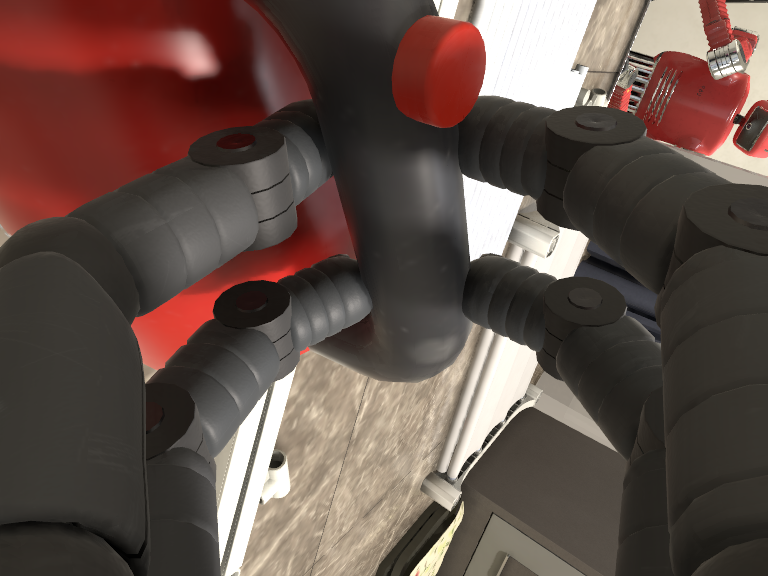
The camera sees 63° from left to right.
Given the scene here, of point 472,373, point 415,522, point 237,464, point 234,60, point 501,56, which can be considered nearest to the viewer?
point 234,60

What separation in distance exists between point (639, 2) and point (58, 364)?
1.03 metres

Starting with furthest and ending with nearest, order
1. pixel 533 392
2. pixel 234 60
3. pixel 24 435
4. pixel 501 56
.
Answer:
pixel 533 392 > pixel 501 56 > pixel 234 60 > pixel 24 435

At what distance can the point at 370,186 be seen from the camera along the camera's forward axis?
4.37 inches

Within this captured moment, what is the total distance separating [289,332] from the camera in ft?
0.43

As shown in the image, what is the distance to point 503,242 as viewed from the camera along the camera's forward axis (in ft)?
2.77

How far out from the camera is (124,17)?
107 millimetres

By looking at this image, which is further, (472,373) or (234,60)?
(472,373)

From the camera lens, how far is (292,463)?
0.64 m

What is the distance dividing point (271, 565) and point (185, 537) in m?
0.70

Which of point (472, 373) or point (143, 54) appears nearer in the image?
point (143, 54)

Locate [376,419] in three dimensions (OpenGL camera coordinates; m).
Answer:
(-0.009, -0.166, -0.790)

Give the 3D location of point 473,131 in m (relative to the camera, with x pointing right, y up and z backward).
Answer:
(0.016, 0.028, -0.112)

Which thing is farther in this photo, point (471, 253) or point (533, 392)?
point (533, 392)

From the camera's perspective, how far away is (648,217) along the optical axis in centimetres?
8.5

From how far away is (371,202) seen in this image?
11.4 cm

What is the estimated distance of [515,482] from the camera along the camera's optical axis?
1.47 metres

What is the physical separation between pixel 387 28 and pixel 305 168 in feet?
0.09

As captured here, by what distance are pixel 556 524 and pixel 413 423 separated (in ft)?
2.13

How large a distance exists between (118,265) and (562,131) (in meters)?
0.07

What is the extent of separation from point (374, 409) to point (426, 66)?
0.70 meters

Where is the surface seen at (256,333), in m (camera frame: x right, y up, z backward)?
(-0.025, -0.009, -0.123)

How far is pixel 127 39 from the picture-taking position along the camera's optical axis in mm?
109
